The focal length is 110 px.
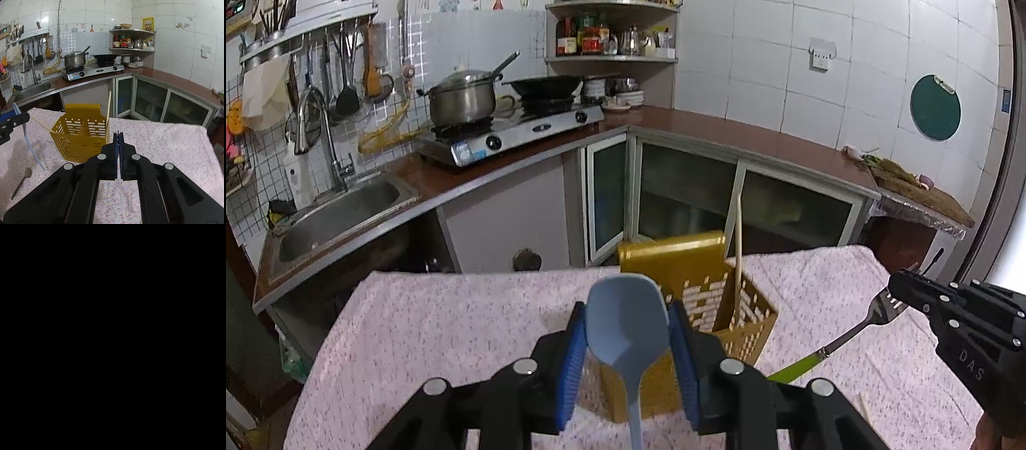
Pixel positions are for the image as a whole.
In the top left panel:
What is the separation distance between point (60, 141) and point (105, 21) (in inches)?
70.45

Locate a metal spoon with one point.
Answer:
(21, 181)

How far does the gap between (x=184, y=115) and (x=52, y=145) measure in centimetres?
116.2

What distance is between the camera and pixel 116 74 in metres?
1.180

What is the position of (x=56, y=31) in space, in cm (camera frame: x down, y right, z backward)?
(-101.5, -72.8, -93.1)

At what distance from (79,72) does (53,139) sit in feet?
2.805

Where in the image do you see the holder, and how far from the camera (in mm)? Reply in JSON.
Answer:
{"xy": [80, 138], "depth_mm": 236}

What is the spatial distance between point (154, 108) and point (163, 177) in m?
1.313

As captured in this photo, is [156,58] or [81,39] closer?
[81,39]

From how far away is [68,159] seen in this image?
0.304m

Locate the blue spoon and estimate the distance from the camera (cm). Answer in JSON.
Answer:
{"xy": [28, 143], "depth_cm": 17.5}

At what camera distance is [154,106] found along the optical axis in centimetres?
125.8

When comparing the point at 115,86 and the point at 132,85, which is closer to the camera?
the point at 115,86

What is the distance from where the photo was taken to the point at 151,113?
1351 mm

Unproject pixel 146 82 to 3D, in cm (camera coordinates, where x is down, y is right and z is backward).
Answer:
(-36.0, 41.7, -121.8)

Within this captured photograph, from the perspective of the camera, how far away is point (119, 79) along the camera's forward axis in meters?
1.216

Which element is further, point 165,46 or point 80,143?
point 165,46

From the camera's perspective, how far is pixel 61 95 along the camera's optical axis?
0.873 metres

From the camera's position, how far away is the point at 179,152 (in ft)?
1.014

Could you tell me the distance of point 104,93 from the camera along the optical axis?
4.149 feet
